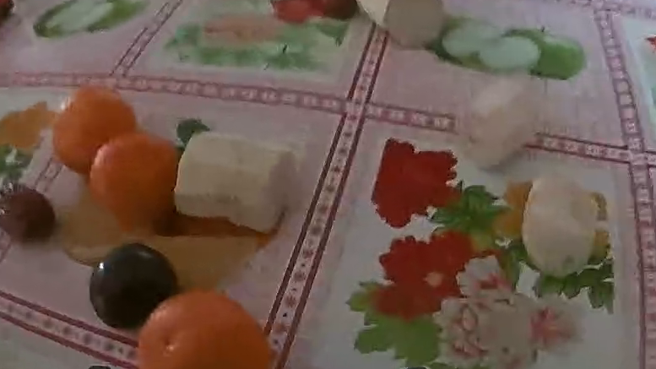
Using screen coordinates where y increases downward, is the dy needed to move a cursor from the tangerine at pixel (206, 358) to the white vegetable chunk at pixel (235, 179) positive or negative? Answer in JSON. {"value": "negative"}
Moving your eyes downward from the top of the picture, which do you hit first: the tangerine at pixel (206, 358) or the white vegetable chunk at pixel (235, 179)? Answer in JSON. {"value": "the white vegetable chunk"}
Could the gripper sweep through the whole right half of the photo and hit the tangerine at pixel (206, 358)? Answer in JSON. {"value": "no"}
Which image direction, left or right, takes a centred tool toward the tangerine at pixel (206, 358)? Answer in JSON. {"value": "left"}
